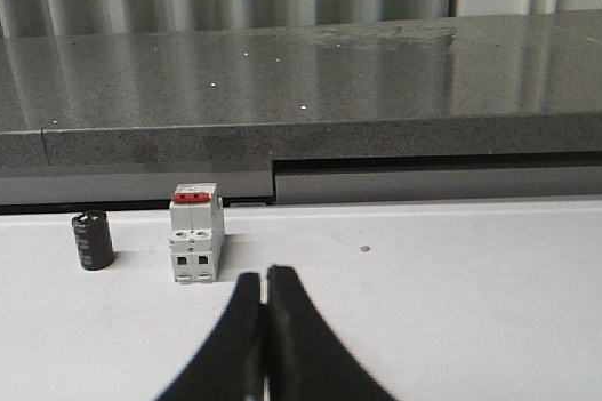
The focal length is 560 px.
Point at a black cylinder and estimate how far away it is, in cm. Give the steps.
Pixel: (90, 226)
Edges: (87, 211), (99, 268)
Span in the image = sqrt((99 - 87)^2 + (268 - 211)^2) = 58 px
True span: about 5.2 cm
Distance = focal length * true span / span in the image = 560 * 5.2 / 58 = 50.2 cm
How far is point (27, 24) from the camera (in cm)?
115.5
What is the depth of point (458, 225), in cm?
53.2
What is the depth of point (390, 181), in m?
0.575
